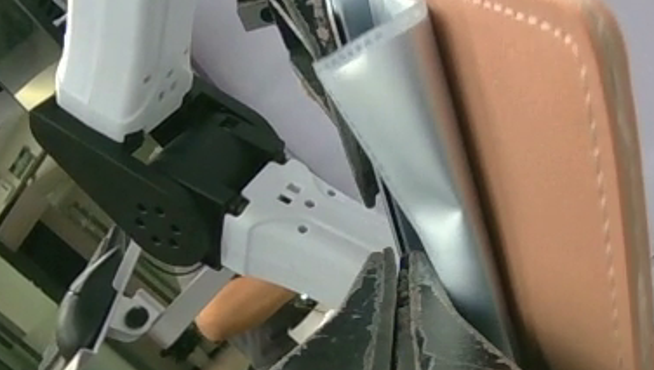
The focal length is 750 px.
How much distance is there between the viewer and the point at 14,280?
16.494 ft

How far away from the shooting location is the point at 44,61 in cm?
69.9

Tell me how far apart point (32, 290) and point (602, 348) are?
17.405 feet

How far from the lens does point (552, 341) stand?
11.5 centimetres

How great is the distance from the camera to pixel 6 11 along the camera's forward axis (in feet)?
2.237

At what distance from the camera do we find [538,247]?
10.9 centimetres

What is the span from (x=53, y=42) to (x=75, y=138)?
0.254 m

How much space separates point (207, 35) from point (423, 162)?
67.6cm

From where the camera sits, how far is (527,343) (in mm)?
121

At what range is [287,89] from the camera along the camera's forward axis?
2.492 ft

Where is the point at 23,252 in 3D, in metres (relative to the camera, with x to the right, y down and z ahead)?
(-1.913, 0.432, 5.012)

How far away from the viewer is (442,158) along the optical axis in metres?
0.117

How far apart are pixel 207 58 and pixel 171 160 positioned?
1.193 feet

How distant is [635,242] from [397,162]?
0.041 metres

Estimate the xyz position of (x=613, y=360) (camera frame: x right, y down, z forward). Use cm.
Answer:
(4.1, 2.5, 10.5)

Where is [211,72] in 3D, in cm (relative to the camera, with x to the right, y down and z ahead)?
(-11.5, -11.6, 78.4)

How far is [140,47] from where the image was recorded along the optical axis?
392mm

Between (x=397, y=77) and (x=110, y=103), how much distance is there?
0.326 meters
